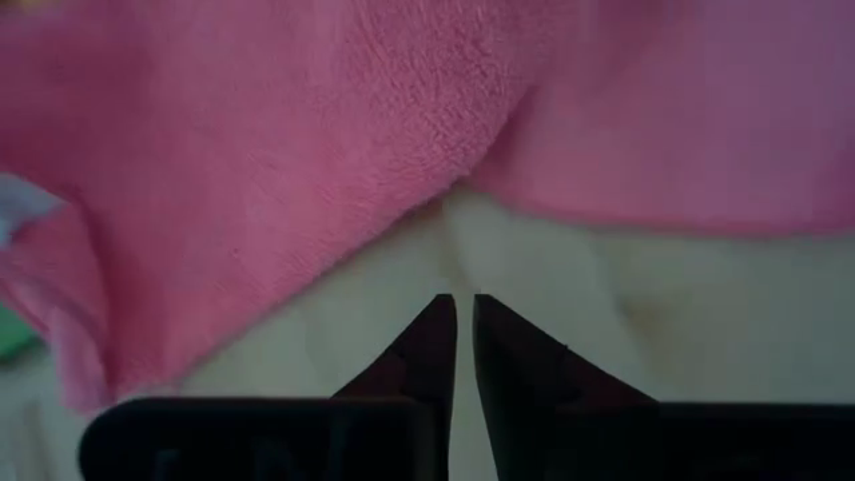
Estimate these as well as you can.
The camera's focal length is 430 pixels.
My fingers vs the pink towel located at (x=692, y=119): how far apart, left to right? The lateral offset of the pink towel located at (x=692, y=119) from the gripper fingertips is 8.2 centimetres right.
What's the approach distance from the fingertips to the pink towel located at (x=692, y=119)? The approach depth from the fingertips to the pink towel located at (x=692, y=119) is about 6.0 centimetres.
